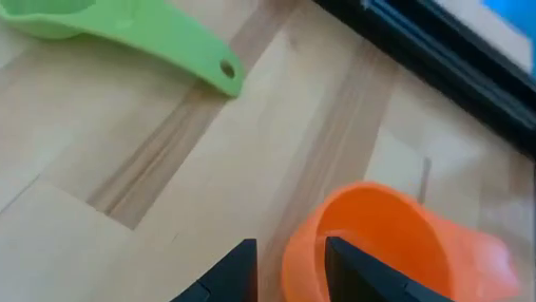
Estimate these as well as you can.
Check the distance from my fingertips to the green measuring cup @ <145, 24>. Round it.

13 centimeters

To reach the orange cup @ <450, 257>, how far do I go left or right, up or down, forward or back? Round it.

7 centimeters right, 2 centimeters down, 3 centimeters forward

